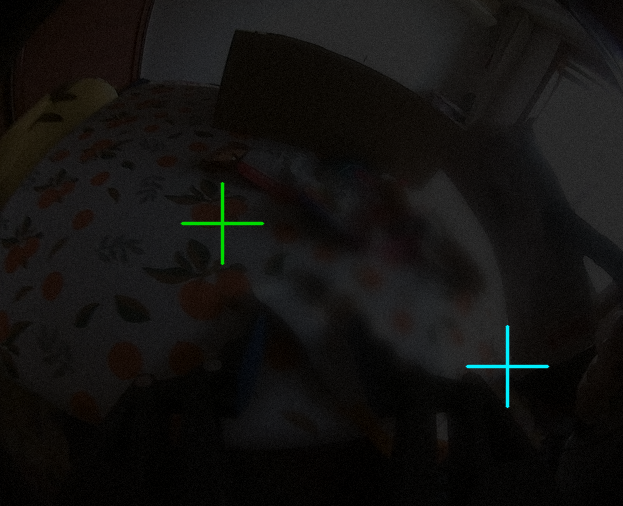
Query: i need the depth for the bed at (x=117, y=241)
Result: about 11.8 centimetres
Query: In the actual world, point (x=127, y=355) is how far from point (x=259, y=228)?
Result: about 12.3 centimetres
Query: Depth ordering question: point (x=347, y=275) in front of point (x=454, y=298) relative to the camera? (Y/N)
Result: Y
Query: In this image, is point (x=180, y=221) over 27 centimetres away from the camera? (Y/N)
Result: N
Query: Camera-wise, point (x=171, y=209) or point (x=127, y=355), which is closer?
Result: point (x=127, y=355)
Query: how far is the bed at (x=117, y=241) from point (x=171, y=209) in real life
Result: about 4.7 centimetres
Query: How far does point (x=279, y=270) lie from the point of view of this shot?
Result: about 15.5 centimetres
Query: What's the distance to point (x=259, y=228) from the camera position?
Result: about 17.0 centimetres
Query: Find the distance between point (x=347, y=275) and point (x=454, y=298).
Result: about 13.7 centimetres
